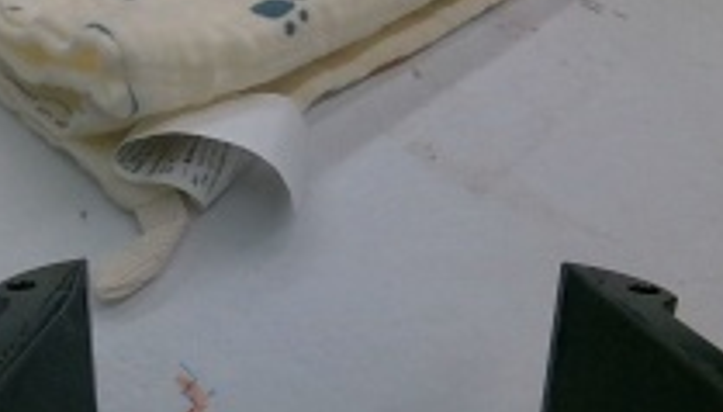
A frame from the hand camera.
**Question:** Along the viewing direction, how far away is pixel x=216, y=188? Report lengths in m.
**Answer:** ~0.173 m.

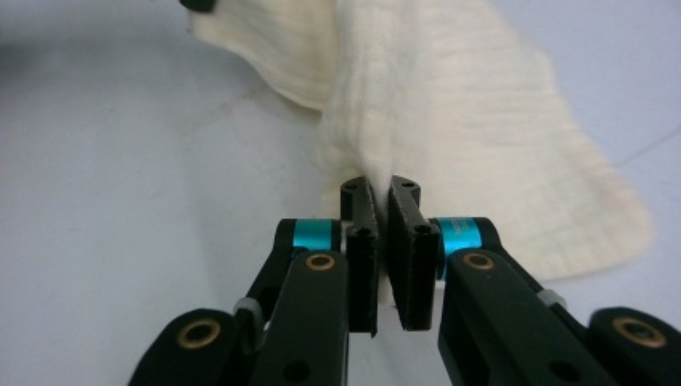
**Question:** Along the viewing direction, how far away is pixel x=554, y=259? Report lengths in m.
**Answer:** ~0.147 m.

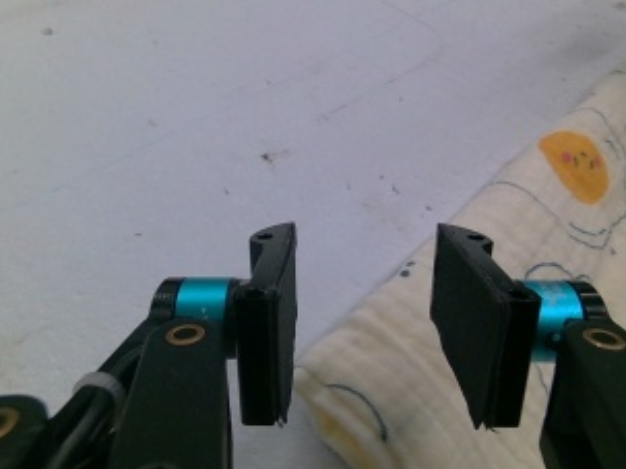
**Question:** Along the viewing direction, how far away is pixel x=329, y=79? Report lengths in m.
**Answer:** ~0.248 m.

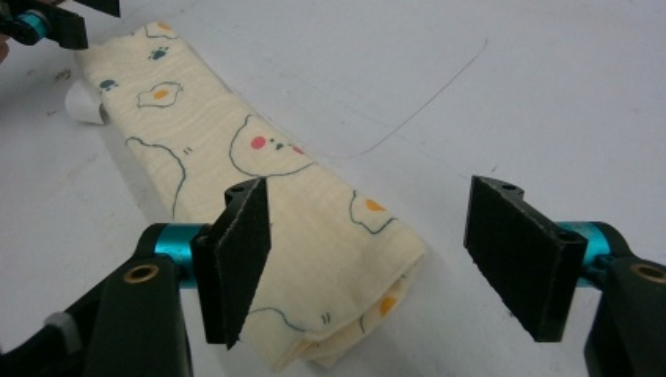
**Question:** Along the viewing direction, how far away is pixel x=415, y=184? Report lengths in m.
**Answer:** ~0.168 m.

